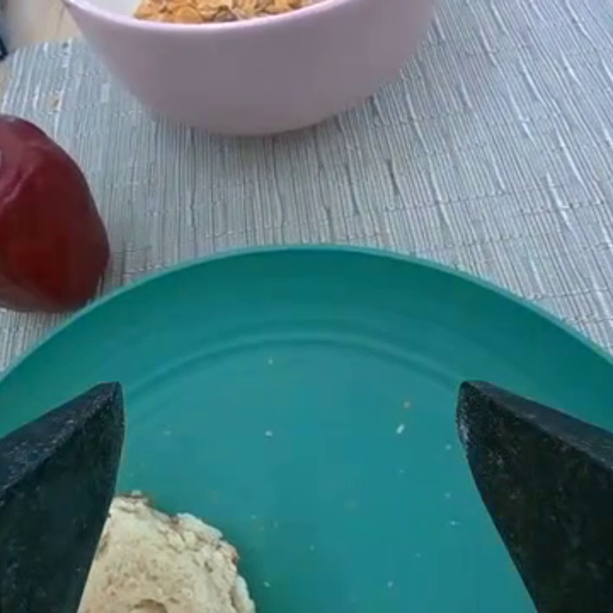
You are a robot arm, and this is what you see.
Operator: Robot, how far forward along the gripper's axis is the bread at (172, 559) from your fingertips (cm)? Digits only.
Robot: 3.4
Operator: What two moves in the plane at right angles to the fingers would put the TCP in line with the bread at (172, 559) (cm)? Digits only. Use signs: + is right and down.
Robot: [-3.1, +7.2]
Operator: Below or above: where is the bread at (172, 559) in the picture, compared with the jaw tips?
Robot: below
